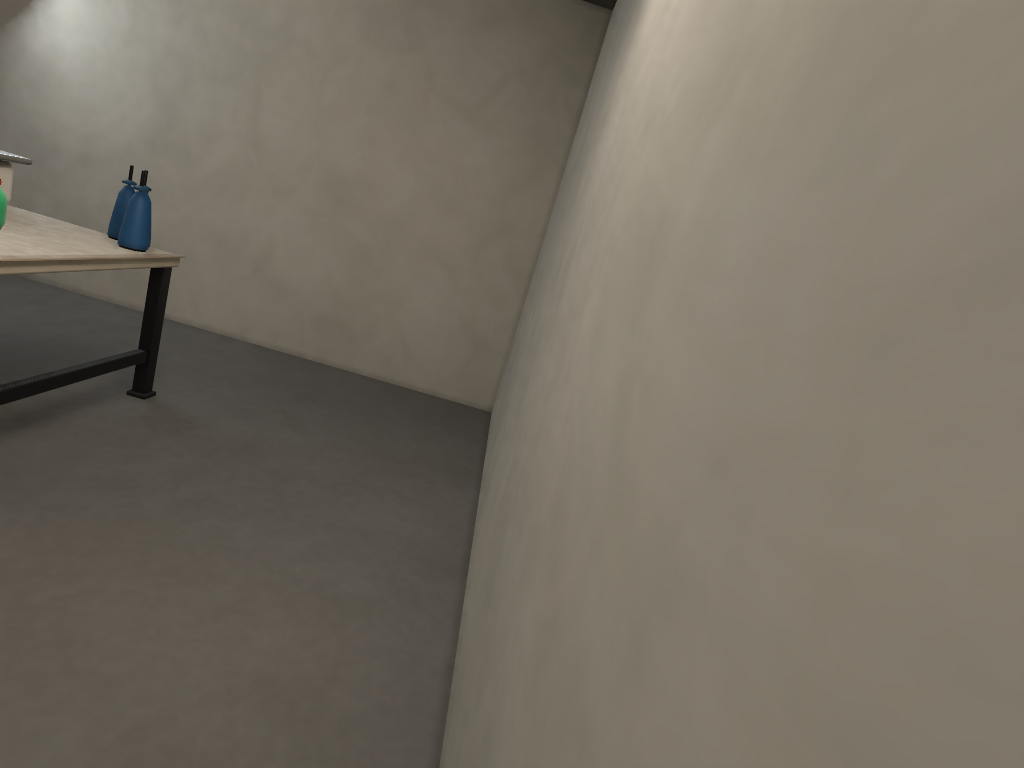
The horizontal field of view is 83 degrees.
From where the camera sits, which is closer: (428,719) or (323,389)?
(428,719)

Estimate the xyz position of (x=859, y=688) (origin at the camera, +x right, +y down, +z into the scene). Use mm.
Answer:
(138, 121, 231)

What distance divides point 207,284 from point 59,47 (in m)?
1.847

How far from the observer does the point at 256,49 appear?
406.8 centimetres

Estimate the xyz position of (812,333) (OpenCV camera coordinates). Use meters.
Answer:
(0.175, -0.029, 0.339)

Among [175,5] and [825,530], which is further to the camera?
[175,5]

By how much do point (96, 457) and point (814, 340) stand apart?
9.030 feet

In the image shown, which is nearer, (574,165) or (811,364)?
(811,364)

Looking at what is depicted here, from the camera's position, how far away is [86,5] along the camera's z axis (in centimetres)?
401.2

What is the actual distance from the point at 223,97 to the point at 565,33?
96.94 inches

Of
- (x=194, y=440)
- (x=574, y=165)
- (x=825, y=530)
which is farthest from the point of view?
(x=574, y=165)

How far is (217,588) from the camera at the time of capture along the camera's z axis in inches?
72.10

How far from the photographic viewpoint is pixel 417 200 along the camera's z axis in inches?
168.82

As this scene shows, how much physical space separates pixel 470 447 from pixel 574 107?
2.517 metres

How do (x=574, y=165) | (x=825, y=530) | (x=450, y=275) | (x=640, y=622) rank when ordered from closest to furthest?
1. (x=825, y=530)
2. (x=640, y=622)
3. (x=574, y=165)
4. (x=450, y=275)

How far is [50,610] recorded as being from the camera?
1565 mm

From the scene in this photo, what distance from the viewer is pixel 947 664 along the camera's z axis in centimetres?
19.7

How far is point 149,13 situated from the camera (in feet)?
13.192

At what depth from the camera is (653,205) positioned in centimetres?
87.2

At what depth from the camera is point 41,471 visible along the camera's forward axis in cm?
214.7

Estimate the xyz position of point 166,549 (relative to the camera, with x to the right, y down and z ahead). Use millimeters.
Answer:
(-1153, 552, 1937)

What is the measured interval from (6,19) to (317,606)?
4849 millimetres

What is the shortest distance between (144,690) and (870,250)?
1759 mm
